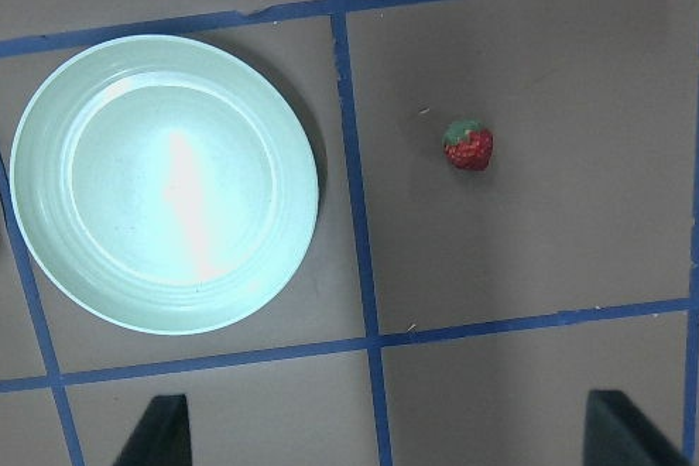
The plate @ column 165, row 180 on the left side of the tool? yes
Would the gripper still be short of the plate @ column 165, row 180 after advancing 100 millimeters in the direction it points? yes
